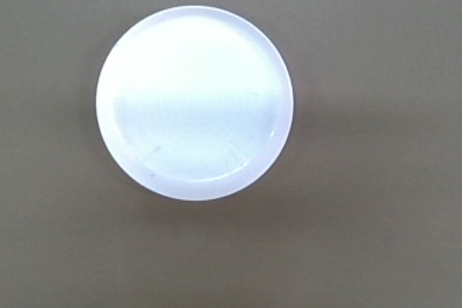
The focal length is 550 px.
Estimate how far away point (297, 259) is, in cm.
55.8
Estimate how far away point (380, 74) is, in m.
0.523
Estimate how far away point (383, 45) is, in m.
0.519
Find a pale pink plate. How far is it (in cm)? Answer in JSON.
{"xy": [192, 102], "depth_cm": 52.6}
